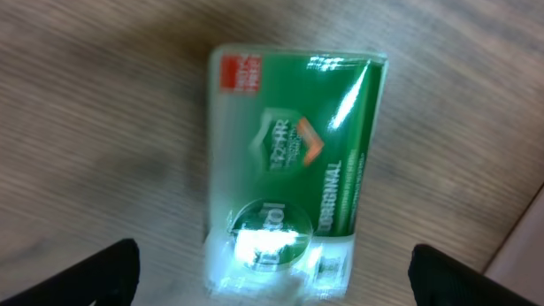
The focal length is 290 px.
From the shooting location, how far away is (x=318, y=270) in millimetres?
102

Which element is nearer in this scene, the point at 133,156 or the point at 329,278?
the point at 329,278

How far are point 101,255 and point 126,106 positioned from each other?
63 millimetres

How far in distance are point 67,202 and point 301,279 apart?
108 mm

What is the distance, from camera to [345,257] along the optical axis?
102 mm

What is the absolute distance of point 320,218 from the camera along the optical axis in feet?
0.315

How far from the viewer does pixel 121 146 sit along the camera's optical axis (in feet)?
0.402

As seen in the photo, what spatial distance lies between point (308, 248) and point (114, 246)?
2.39 inches

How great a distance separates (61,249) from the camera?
135 mm

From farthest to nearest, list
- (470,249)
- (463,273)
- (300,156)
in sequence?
1. (470,249)
2. (300,156)
3. (463,273)

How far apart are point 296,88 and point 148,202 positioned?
0.086 m

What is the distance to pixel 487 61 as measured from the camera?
115 millimetres

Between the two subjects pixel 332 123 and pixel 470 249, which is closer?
pixel 332 123

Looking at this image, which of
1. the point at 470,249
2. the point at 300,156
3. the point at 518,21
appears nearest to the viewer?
the point at 300,156

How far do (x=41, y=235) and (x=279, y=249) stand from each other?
114 millimetres

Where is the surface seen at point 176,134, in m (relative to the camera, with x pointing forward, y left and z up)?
(0.122, 0.040, 0.008)

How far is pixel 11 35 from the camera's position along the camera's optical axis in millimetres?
112

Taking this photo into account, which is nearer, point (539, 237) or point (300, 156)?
point (300, 156)

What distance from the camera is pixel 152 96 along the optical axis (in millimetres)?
118

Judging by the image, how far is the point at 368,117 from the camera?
0.090 metres

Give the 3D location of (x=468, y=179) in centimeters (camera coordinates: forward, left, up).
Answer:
(12.8, -8.9, -1.2)

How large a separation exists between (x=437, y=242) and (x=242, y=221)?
0.326 ft

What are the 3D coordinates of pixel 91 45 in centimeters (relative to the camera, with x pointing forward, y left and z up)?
(11.3, 7.1, 4.2)
